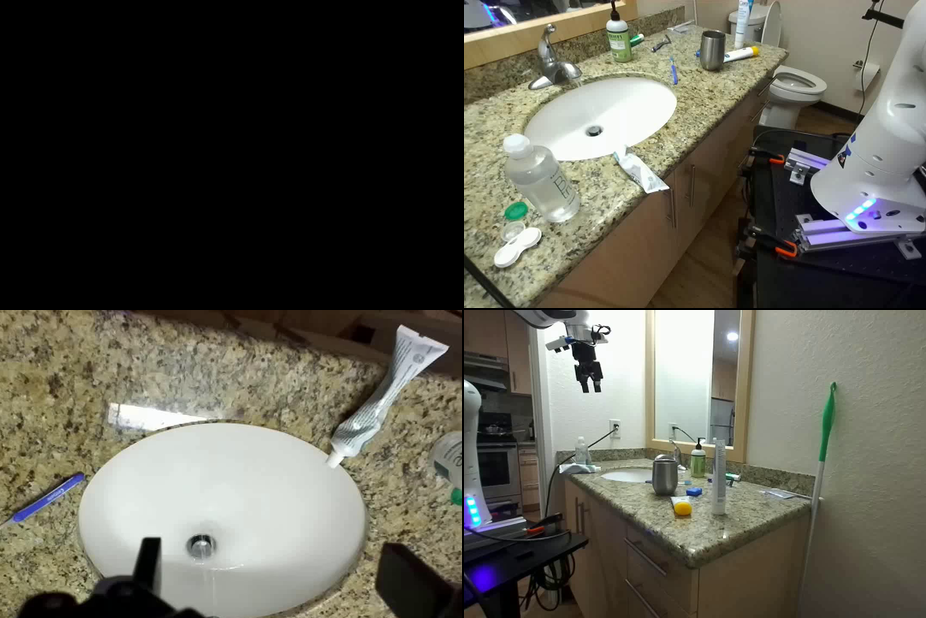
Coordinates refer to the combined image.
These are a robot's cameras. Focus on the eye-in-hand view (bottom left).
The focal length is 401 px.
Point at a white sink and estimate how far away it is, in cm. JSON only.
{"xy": [222, 474], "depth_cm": 52.0}
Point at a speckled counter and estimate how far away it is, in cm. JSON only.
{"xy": [30, 376], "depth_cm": 44.6}
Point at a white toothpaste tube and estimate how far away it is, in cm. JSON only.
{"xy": [382, 400], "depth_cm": 44.8}
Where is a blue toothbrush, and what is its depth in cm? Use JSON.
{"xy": [47, 498], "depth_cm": 51.0}
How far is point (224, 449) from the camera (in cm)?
50.0
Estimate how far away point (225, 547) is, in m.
0.583
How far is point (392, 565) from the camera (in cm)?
15.0
